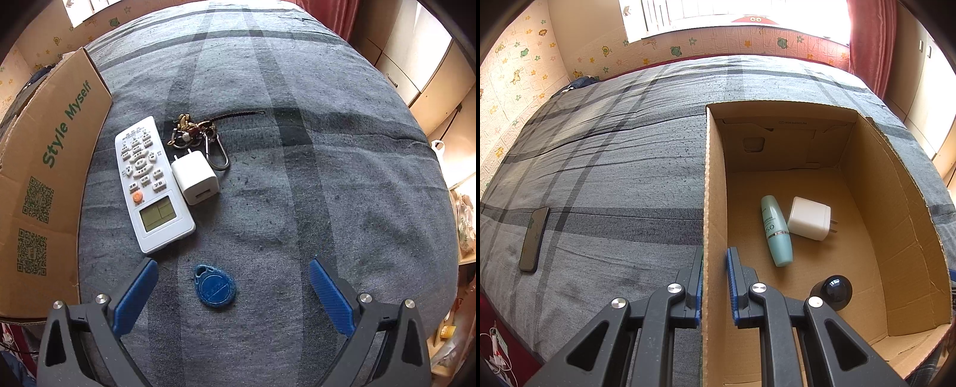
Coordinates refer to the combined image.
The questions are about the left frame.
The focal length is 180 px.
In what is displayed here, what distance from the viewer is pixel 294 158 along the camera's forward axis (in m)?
0.146

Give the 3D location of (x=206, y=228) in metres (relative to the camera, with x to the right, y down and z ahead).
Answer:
(-0.021, 0.016, 0.134)

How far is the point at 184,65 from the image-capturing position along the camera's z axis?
20.8 centimetres

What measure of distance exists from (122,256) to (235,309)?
0.100m

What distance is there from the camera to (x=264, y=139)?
0.154m

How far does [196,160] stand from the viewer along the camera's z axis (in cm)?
13.1

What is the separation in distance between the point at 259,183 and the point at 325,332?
128 mm

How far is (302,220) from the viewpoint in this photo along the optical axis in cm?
12.9

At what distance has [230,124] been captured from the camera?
164 mm

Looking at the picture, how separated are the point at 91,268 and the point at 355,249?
8.92 inches

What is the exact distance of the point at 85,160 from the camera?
15.1 centimetres

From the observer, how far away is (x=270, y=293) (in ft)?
0.379

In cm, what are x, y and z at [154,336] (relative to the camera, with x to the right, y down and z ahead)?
(-6.2, 10.1, 10.6)

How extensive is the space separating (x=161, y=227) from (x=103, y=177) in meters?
0.100

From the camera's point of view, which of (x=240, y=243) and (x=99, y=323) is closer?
(x=99, y=323)

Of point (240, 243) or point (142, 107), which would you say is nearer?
point (240, 243)

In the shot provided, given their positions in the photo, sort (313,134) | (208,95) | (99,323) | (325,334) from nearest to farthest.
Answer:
(99,323) < (325,334) < (313,134) < (208,95)
